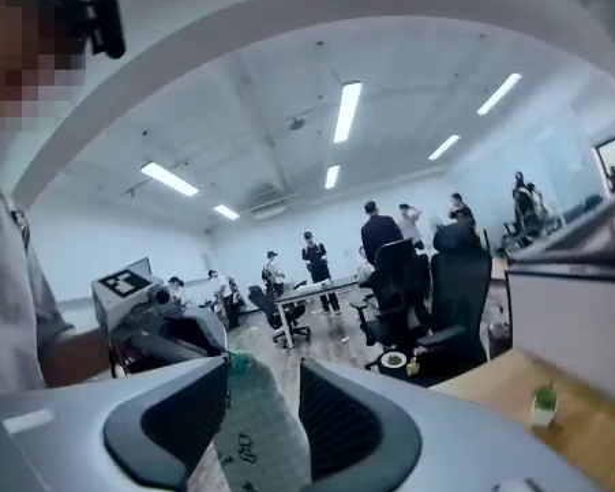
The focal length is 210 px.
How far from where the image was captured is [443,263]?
1285 millimetres

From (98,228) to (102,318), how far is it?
374.8 centimetres

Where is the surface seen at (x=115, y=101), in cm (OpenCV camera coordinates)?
(-84.2, -71.9, 59.4)

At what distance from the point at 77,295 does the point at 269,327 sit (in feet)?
11.769

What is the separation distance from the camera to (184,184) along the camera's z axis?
2.863 meters

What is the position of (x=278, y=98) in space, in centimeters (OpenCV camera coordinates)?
(-35.2, -233.6, 290.6)

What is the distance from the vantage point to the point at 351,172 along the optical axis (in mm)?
5997

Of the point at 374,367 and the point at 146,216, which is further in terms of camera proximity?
the point at 146,216

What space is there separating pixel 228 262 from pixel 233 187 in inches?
86.28

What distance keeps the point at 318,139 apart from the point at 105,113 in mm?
4254

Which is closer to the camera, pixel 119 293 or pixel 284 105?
pixel 119 293

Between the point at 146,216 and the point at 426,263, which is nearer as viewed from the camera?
the point at 426,263

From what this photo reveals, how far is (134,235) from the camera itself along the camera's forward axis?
307.6 cm

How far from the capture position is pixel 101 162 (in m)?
1.975

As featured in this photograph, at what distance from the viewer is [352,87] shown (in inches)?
82.60

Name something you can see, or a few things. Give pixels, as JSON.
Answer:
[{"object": "printed white pouch", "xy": [255, 453]}]

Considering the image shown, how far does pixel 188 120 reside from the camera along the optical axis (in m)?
2.362

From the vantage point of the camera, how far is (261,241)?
19.147 feet
